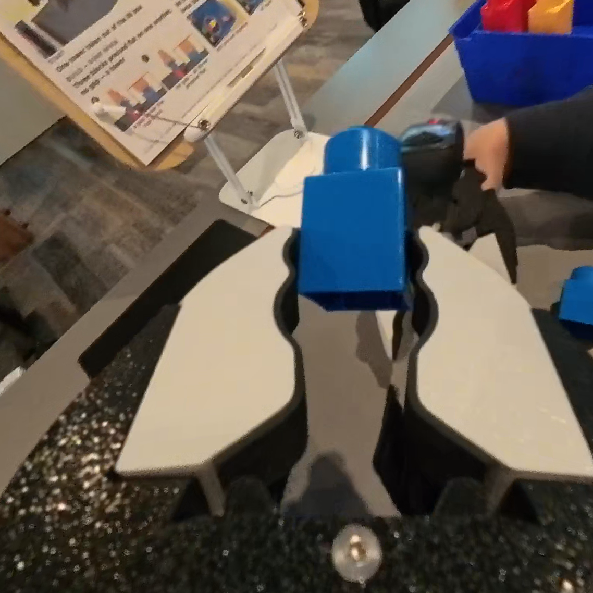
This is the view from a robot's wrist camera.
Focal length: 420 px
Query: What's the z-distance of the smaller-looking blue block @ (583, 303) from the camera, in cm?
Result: 29.6
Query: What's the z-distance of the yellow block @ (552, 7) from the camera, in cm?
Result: 36.7
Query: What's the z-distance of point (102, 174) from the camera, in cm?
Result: 252.1
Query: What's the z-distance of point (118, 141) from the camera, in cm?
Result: 40.0
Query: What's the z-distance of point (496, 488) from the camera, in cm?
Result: 6.3
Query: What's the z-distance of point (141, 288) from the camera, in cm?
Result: 60.5
